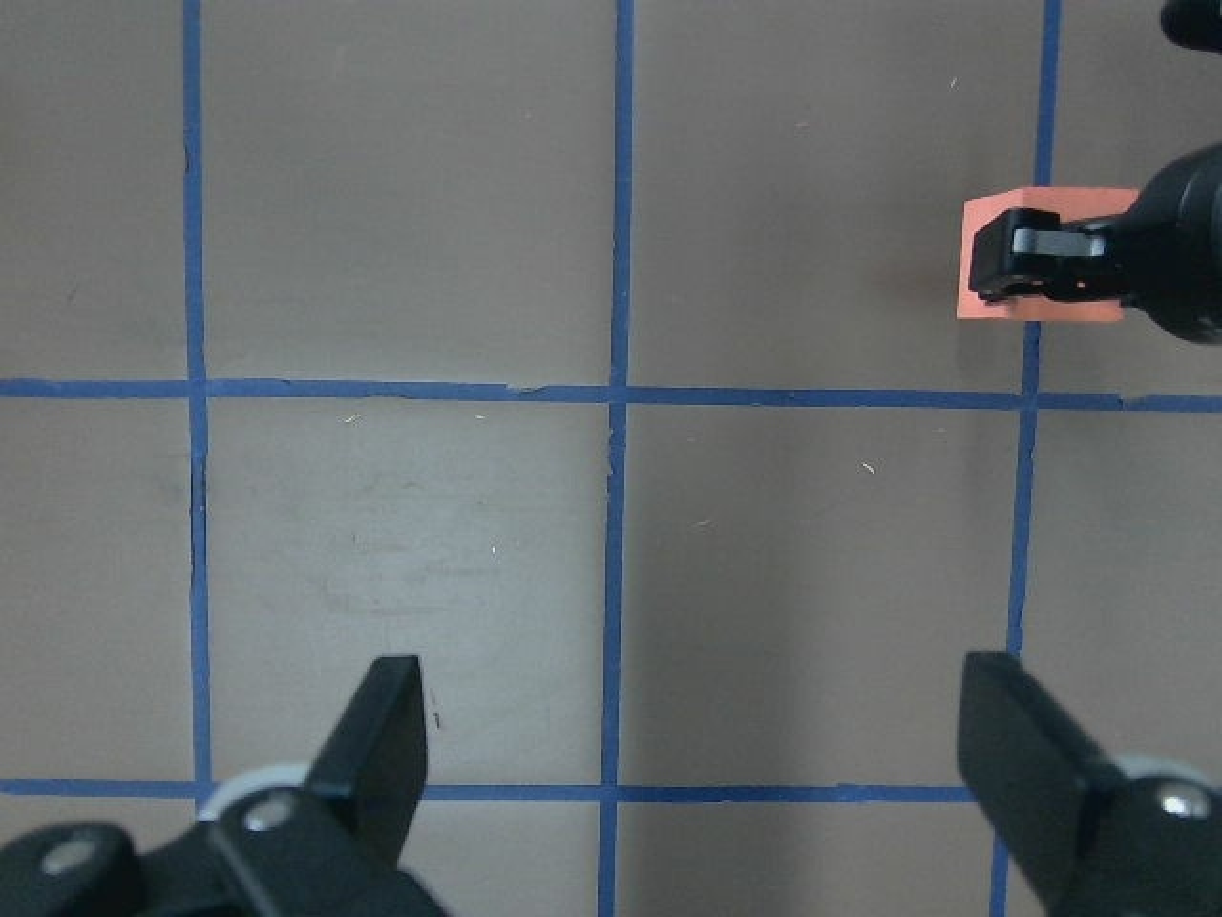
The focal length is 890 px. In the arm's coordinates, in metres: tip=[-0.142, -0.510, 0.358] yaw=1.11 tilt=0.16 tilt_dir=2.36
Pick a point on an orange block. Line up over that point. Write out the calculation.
Orange block: pixel (1079, 201)
Where the gripper would land: (631, 487)
Gap right in the image ~ 0.220 m
Gap up in the image ~ 0.145 m
Image right, in the arm's axes = (cos(yaw), sin(yaw)) = (cos(1.11), sin(1.11)) = (0.445, 0.896)
Image up, in the arm's axes = (-sin(yaw), cos(yaw)) = (-0.896, 0.445)
Move = gap right * image right + gap up * image up = 0.220 * (0.445, 0.896) + 0.145 * (-0.896, 0.445) = (-0.032, 0.262) m
New position = tip + move = (-0.142, -0.510) + (-0.032, 0.262) = (-0.174, -0.248) m
Distance to move = sqrt((-0.032)**2 + 0.262**2) = 0.264 m
Already lined up (within 0.02 m)? 0.264 >= 0.02, so no
